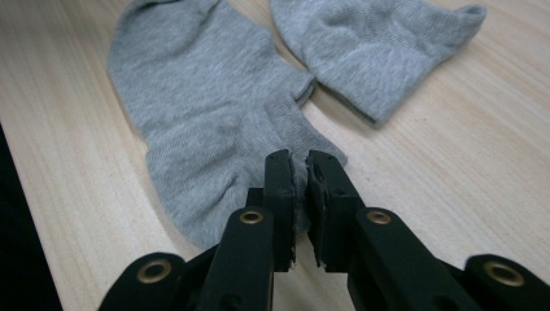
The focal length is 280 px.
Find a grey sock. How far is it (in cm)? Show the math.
Pixel: (210, 90)
Edge pixels: (142, 136), (300, 71)
Size in pixels = √((300 − 142)² + (136 − 71)²) = 171 px
Physical size ≈ 7.5 cm
Depth = focal length × physical size ÷ size in pixels = 280 × 7.5 ÷ 171 = 12.3 cm
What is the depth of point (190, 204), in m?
0.096
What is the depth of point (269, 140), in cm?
10.3
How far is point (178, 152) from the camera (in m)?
0.103
